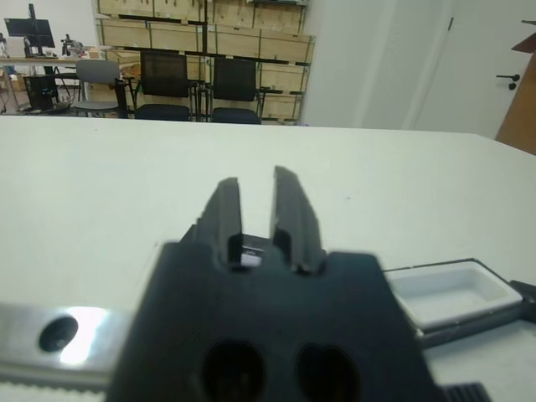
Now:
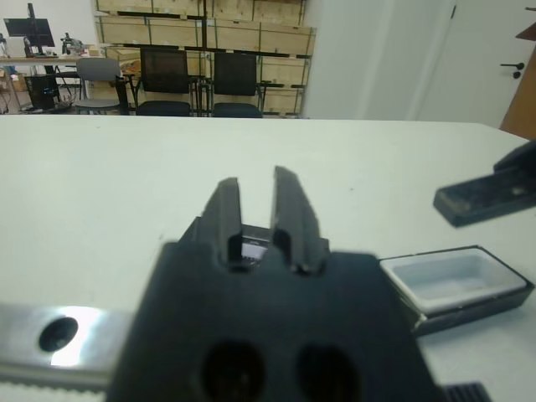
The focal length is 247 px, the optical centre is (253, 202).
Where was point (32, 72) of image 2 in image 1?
[31, 72]
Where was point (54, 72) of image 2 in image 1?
[53, 73]
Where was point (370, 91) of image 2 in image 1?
[368, 100]
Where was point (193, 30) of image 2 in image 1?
[193, 35]
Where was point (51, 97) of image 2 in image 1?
[50, 98]
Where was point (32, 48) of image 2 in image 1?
[32, 49]
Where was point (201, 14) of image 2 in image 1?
[202, 20]
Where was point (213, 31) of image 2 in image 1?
[213, 36]
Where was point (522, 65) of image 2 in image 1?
[517, 77]
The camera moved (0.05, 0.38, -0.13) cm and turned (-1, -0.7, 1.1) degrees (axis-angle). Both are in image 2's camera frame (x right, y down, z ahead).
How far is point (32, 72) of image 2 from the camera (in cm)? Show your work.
Same point in image 1: (31, 72)
Lens distortion: too large to triangulate
Depth ~ 265.5 cm
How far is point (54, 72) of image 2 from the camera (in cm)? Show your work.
Same point in image 1: (53, 73)
Lens distortion: small
Without the rotation = (53, 73) rotated by (1, 0.7, -1.1) degrees = (54, 73)
Disparity in y = 73 - 72 = 1 px, too small to triangulate
Depth ~ 264.5 cm
